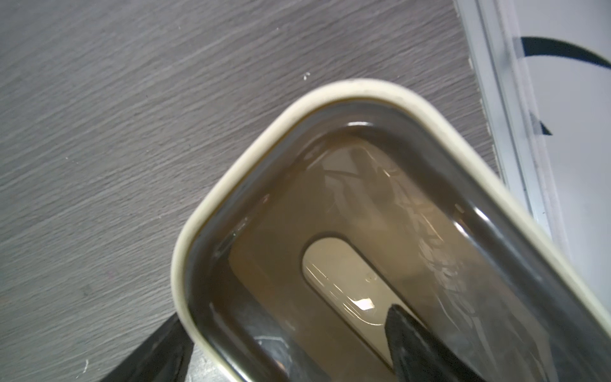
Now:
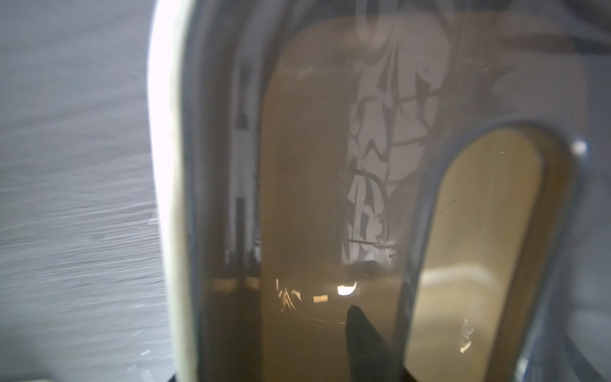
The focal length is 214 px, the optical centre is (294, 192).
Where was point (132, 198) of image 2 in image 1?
[63, 356]
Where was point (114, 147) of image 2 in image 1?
[40, 317]
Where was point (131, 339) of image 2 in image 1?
out of view
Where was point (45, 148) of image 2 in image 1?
out of view
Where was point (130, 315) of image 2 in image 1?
out of view
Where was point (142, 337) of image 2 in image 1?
out of view
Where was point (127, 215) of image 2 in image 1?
[61, 370]
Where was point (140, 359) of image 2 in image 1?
out of view
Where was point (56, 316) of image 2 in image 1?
out of view
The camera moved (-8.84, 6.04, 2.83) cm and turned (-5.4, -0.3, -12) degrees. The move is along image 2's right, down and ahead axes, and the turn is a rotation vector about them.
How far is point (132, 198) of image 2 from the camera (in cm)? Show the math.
Match in image 1: (63, 356)
Lens distortion: small, but non-square pixels can throw off triangulation
Estimated depth ≈ 15.1 cm
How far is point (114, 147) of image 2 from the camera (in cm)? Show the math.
Match in image 1: (40, 317)
Lens distortion: small, but non-square pixels can throw off triangulation
Estimated depth ≈ 14.5 cm
